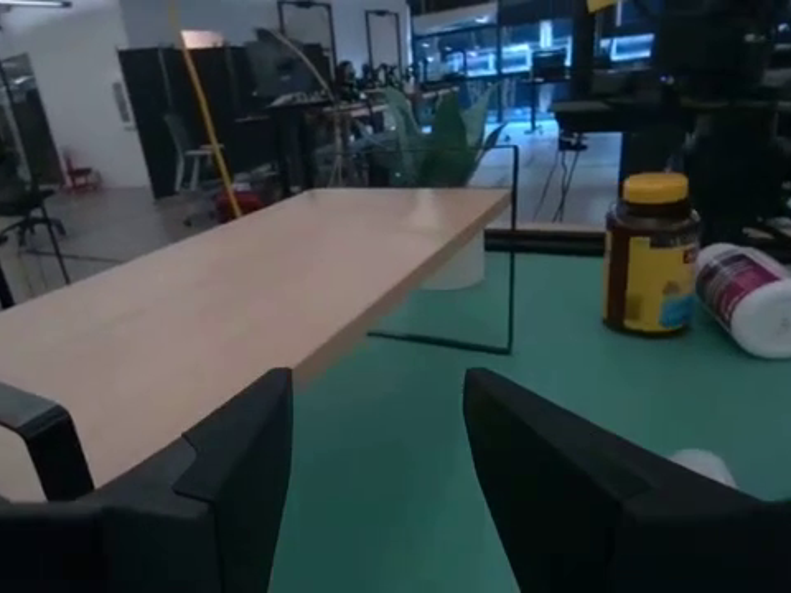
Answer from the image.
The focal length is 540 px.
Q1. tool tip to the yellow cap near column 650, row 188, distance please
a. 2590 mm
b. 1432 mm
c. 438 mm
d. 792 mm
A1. c. 438 mm

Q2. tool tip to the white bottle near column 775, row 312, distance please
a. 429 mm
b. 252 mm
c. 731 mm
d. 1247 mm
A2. a. 429 mm

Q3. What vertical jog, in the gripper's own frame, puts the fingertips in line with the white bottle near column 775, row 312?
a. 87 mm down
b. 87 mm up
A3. a. 87 mm down

